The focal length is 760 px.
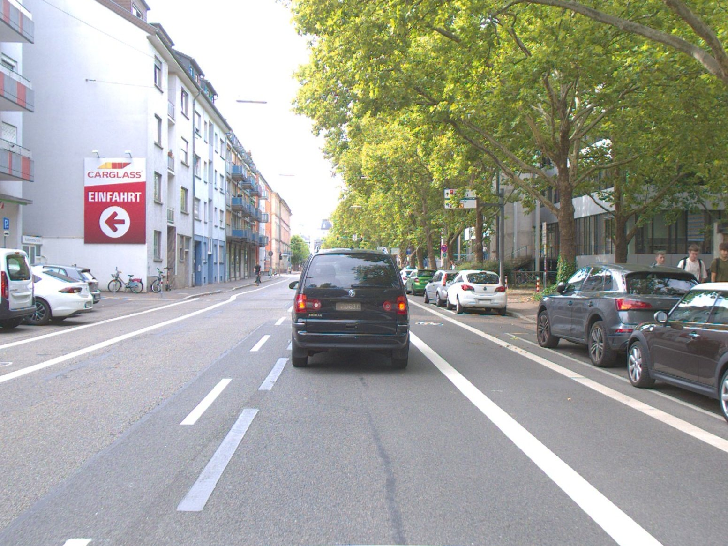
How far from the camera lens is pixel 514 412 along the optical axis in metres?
8.16

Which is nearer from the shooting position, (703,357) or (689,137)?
(703,357)

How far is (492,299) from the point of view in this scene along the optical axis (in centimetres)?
2596

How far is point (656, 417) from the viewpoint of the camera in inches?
321

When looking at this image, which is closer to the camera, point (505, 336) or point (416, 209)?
point (505, 336)

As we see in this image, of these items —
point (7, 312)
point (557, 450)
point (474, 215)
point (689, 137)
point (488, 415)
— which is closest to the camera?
point (557, 450)

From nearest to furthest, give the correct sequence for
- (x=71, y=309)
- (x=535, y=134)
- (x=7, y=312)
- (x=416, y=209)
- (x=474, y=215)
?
(x=7, y=312)
(x=71, y=309)
(x=535, y=134)
(x=474, y=215)
(x=416, y=209)

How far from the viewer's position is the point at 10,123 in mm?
33110

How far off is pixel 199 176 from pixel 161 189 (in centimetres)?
1232

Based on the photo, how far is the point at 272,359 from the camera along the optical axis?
39.8 ft

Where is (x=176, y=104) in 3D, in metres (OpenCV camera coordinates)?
(-10.97, -9.36, 43.95)

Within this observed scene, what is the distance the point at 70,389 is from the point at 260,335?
683cm

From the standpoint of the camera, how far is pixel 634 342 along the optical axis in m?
10.6

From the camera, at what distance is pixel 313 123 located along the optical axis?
98.0 ft

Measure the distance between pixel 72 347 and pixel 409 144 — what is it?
3069cm

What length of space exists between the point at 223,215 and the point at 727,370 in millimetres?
57853

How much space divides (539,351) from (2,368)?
9330 millimetres

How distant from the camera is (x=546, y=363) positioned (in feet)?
41.2

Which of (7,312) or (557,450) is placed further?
(7,312)

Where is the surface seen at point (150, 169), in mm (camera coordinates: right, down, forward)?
(-10665, -4913, 37610)

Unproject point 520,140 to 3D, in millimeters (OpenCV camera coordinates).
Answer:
(6771, -5445, 32772)

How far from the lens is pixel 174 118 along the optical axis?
43.8 meters

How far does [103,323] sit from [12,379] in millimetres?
10258
